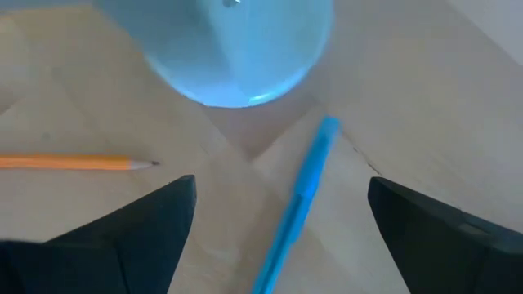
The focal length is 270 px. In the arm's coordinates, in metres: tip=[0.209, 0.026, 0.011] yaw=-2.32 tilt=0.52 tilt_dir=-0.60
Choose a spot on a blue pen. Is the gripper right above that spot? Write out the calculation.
Blue pen: at (296, 201)
Going straight down, the gripper lands at: (286, 190)
Offset right in the image ~ 0.005 m
Offset up in the image ~ -0.006 m
Image right, in the arm's axes = (cos(yaw), sin(yaw)) = (cos(-2.32), sin(-2.32)) = (-0.681, -0.732)
Image up, in the arm's axes = (-sin(yaw), cos(yaw)) = (0.732, -0.681)
Move = offset right * image right + offset up * image up = 0.005 * (-0.681, -0.732) + (-0.006) * (0.732, -0.681) = (-0.008, 0.000) m
New position = tip + move = (0.209, 0.026) + (-0.008, 0.000) = (0.201, 0.026) m
Distance to move = sqrt((-0.008)**2 + 0.000**2) = 0.008 m
Lined up (within 0.02 m)? 0.008 < 0.02, so yes
